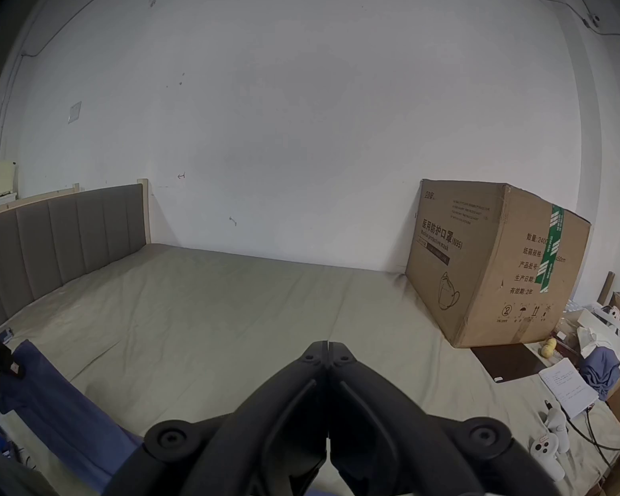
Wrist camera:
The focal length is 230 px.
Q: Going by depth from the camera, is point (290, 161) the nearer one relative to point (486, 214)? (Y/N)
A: N
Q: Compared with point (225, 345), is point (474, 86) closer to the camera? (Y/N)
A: N
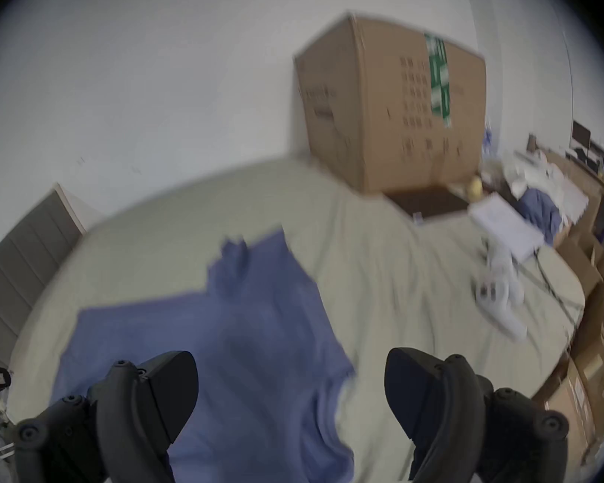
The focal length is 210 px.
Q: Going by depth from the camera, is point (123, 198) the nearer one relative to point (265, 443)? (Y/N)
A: N
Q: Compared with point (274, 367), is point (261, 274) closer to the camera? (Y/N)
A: N
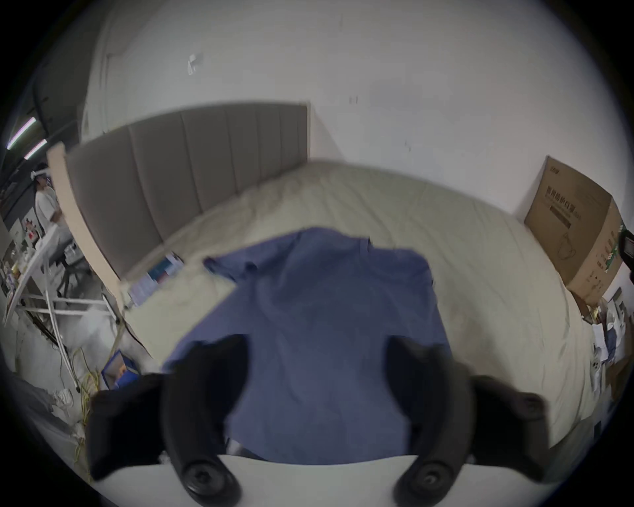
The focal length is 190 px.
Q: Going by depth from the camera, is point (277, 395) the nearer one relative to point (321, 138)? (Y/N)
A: Y
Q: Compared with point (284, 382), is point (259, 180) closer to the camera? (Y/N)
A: N
